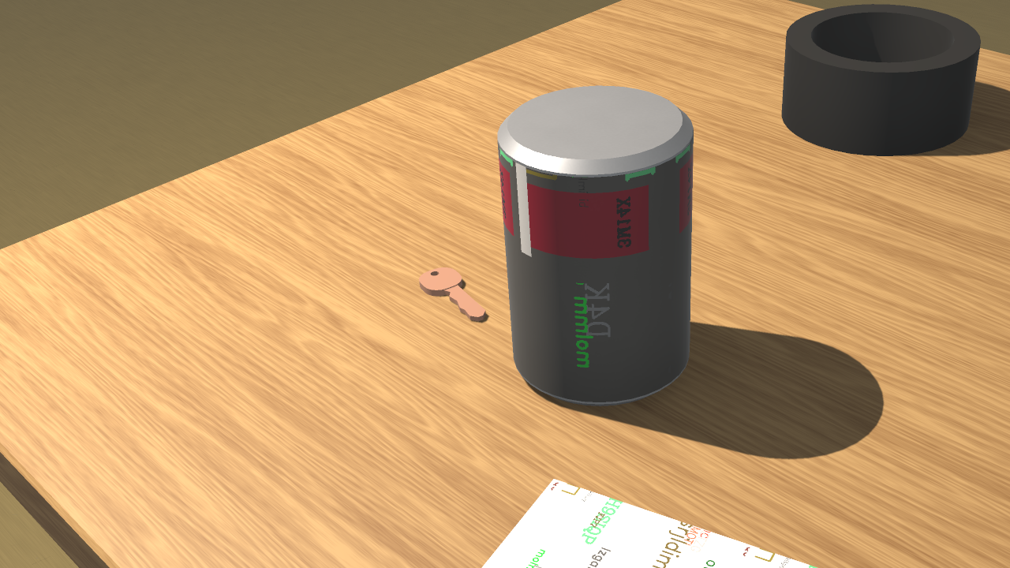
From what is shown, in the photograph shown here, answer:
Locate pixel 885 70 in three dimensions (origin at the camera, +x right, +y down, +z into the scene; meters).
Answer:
(0.198, -0.111, 0.645)

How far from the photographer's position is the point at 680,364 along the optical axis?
19.84 inches

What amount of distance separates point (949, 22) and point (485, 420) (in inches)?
15.07

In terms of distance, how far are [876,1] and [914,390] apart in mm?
2389

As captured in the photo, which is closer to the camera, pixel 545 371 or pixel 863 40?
pixel 545 371

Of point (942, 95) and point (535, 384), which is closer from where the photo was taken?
point (535, 384)

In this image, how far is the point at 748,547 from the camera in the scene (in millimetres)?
406

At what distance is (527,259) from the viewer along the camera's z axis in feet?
1.553

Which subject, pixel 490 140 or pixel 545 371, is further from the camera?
pixel 490 140

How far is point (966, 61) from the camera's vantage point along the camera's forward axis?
2.141 ft

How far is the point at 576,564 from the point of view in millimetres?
404

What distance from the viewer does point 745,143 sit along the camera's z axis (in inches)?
27.22

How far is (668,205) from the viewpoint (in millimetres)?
457

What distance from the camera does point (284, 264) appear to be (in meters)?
0.611

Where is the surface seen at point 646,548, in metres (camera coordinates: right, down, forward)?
(0.047, 0.087, 0.408)

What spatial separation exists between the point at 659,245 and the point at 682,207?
1.7cm

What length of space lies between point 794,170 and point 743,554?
1.008 ft

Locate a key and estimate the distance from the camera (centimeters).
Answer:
[451,288], 57.7 centimeters
